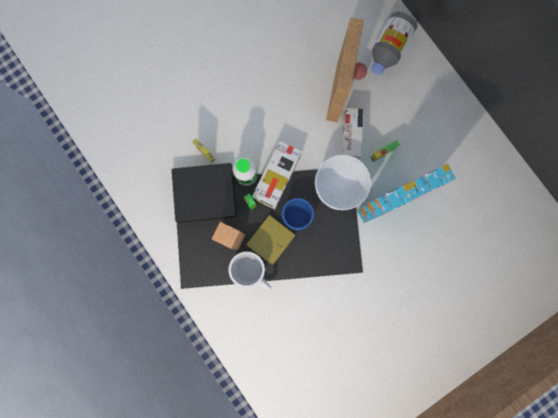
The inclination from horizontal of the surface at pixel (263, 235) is 0 degrees.
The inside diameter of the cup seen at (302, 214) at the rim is 6.2 cm.
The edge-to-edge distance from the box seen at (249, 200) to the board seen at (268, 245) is 3.7 cm.
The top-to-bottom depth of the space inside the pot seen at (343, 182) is 7.2 cm.
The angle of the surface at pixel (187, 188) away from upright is 90 degrees.
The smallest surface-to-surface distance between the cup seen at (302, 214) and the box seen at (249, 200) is 6.2 cm.
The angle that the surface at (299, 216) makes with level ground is 0 degrees.
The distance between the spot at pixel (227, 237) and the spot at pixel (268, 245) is 15.8 cm.
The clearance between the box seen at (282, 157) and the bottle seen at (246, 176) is 1.4 cm.
